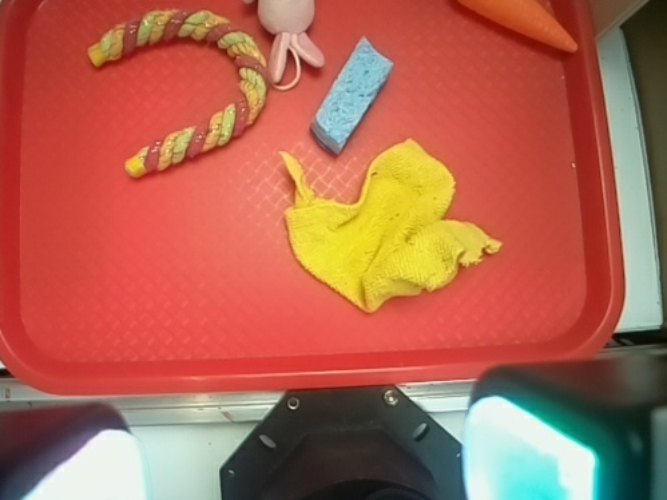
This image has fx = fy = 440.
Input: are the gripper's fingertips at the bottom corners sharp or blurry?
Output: they're blurry and out of focus.
Input: Distance from the yellow cloth at (393,223) to the blue sponge at (352,91), in inches?
Output: 3.4 inches
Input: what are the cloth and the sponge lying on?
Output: a red tray
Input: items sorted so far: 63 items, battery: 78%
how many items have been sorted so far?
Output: 63 items have been sorted so far.
Input: Say the depth of the orange carrot at (513,4). (Unit: inches)
Output: 11.5 inches
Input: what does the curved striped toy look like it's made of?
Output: twisted rope
